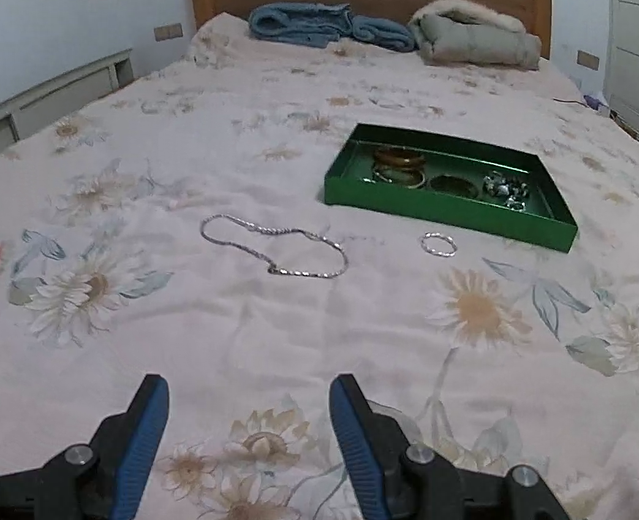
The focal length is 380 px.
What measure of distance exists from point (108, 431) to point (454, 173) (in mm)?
528

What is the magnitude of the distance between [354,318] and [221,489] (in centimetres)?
16.0

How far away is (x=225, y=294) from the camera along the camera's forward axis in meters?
0.31

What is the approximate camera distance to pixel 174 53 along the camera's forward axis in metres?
1.79

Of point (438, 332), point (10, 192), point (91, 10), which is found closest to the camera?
point (438, 332)

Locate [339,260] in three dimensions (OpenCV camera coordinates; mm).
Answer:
(18, 1, 346)

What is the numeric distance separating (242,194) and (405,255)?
210 mm

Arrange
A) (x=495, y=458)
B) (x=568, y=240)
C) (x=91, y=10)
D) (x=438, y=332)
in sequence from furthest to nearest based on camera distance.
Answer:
(x=91, y=10) → (x=568, y=240) → (x=438, y=332) → (x=495, y=458)

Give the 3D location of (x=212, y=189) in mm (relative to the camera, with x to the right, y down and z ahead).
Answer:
(-133, -91, 459)

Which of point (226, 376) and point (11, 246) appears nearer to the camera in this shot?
point (226, 376)

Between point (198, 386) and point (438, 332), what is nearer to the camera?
point (198, 386)

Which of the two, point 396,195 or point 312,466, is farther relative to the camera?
point 396,195

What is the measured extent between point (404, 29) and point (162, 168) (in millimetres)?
1336

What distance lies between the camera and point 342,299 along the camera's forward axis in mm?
307

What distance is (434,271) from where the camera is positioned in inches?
13.14

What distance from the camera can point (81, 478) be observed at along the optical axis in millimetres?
56

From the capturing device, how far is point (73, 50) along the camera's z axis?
51.08 inches

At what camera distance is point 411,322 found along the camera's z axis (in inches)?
11.33

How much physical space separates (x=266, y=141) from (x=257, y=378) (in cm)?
44.1

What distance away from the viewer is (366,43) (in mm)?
1367

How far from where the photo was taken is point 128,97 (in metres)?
0.89

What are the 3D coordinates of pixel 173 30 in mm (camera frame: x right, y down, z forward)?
(-742, -1296, 1700)

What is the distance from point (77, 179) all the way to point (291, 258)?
41.4 centimetres
